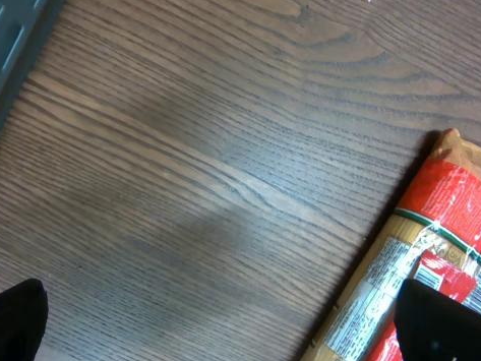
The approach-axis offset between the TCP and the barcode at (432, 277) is 8 cm.
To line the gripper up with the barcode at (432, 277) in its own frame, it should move 13 cm to the right and 7 cm down.
